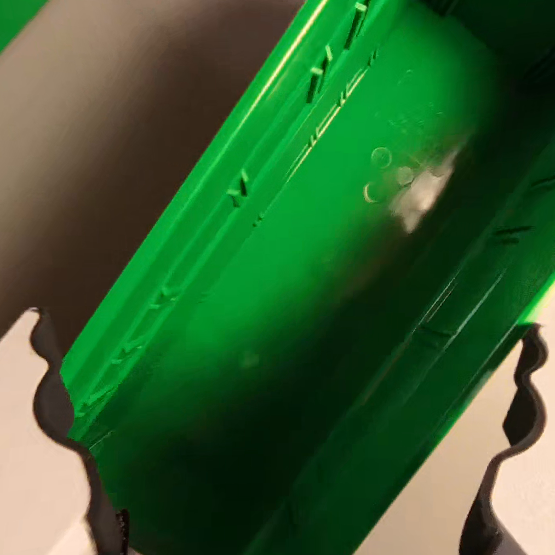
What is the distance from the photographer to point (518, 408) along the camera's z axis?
0.094m

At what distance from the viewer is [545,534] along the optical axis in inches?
2.37

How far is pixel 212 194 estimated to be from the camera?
13.8 centimetres

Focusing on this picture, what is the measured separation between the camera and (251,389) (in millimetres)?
224

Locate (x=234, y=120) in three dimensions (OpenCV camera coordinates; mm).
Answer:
(-11, -40, 126)

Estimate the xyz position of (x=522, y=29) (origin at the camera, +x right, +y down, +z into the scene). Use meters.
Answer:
(0.107, -0.104, 0.205)

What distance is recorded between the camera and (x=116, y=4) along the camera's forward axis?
0.253 meters

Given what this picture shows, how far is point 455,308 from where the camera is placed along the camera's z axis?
0.541 ft

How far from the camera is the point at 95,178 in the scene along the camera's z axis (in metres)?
0.252

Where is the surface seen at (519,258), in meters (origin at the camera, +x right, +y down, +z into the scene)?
(0.083, -0.005, 0.148)

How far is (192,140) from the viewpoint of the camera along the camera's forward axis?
0.830 feet

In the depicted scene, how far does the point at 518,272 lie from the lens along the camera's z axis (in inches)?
5.65
